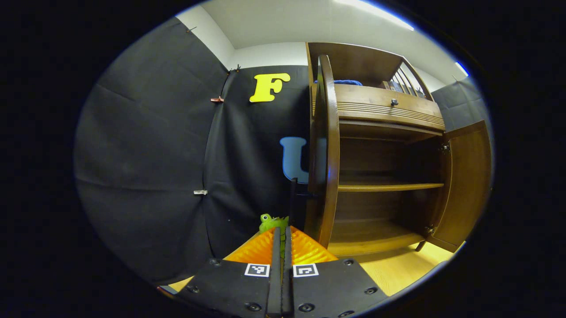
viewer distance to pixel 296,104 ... 89.4 centimetres
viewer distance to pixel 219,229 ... 85.2 centimetres
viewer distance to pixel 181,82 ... 49.4 centimetres
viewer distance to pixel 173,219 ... 51.7 centimetres
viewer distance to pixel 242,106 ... 92.8 centimetres
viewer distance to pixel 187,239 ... 57.8 centimetres
